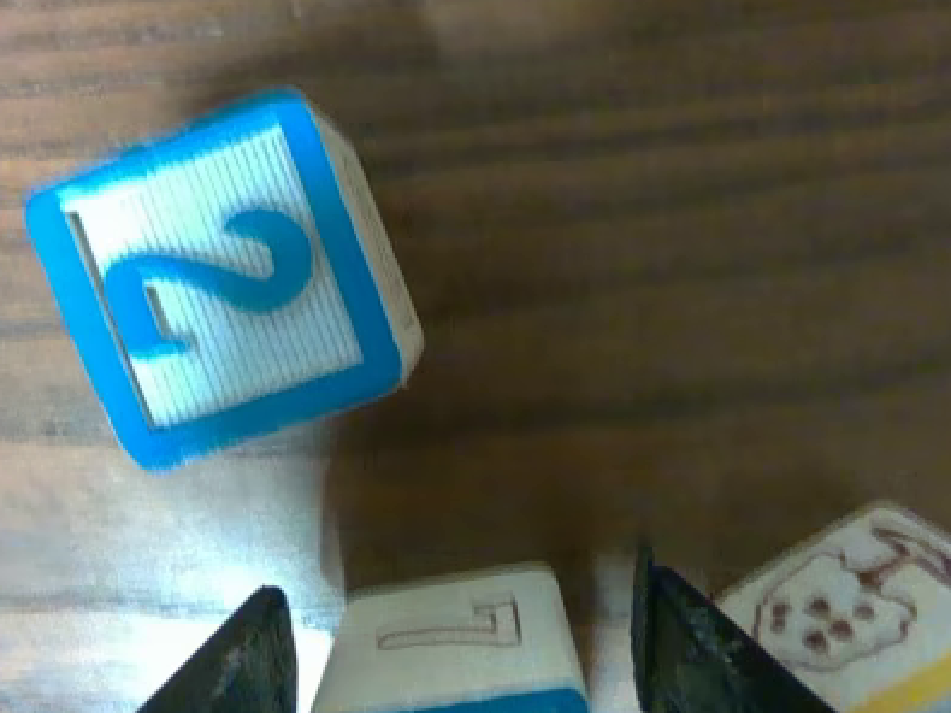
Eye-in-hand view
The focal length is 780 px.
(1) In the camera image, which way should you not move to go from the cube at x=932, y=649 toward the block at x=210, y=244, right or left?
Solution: Right.
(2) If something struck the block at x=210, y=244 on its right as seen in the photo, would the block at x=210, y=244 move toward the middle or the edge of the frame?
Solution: The edge.
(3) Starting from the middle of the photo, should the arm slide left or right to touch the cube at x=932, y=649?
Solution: Right.
